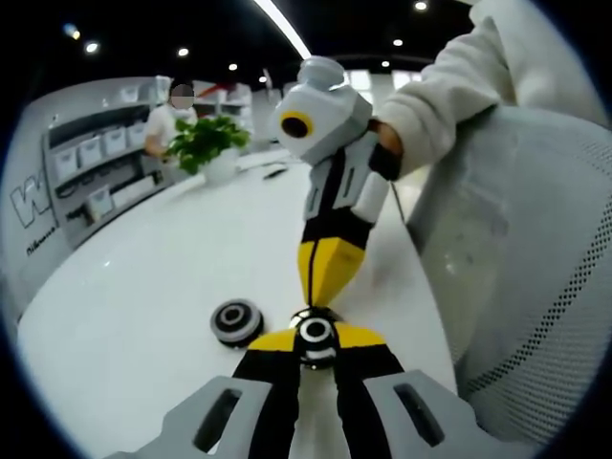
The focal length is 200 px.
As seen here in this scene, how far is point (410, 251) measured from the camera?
0.213 metres

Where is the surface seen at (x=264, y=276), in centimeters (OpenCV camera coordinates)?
(-4.9, 4.4, 20.7)

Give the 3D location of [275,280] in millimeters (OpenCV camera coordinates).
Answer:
(-36, 46, 200)

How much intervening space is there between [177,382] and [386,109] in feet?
1.067

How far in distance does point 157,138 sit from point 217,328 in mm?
1527

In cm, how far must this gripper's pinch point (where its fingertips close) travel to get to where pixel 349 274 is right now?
4.1

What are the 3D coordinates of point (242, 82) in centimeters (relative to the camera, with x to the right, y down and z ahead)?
(-163.3, -359.4, 361.4)

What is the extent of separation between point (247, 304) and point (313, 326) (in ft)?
0.187

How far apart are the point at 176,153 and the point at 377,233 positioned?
76.5 centimetres

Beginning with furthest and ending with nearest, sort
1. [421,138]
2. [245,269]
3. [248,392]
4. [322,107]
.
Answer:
[245,269] → [421,138] → [322,107] → [248,392]

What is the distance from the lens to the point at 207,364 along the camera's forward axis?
0.116 m

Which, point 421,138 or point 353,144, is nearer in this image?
point 353,144

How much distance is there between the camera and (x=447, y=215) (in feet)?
0.709

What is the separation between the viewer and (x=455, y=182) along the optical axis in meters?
0.204

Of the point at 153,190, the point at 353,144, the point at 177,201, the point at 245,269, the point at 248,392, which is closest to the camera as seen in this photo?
the point at 248,392

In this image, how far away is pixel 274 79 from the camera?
4.070 m

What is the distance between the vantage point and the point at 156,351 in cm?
12.0

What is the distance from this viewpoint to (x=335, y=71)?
0.385ft

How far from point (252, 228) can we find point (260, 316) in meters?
0.191

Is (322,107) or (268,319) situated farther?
(268,319)

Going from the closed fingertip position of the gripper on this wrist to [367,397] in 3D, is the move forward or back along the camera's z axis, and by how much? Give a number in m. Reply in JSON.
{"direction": "back", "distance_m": 0.070}

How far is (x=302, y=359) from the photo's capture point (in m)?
0.109

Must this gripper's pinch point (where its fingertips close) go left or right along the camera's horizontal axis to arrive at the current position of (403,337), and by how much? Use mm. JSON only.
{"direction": "right", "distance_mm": 63}

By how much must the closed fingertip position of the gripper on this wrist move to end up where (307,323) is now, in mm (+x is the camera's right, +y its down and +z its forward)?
(-6, 2, 14)

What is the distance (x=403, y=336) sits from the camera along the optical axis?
0.125 metres

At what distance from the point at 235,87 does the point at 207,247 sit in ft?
15.024

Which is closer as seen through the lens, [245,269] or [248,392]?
[248,392]
